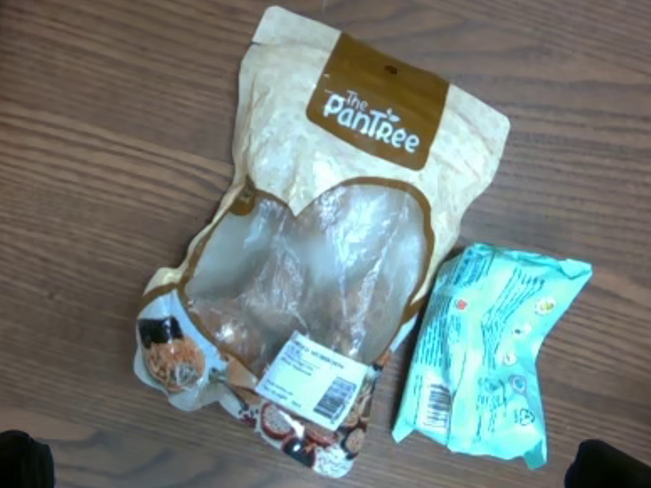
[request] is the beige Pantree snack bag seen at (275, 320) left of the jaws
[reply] Yes
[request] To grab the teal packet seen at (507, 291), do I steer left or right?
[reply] Right
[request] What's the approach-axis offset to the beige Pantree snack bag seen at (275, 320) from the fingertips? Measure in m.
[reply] Approximately 0.166 m
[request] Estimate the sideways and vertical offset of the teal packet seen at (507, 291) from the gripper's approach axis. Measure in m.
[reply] 0.106 m to the right, 0.063 m down
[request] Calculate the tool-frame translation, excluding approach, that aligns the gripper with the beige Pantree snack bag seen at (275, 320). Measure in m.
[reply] 0.014 m to the left, 0.072 m down
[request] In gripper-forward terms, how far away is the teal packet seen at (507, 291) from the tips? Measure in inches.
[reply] Approximately 7.1 in
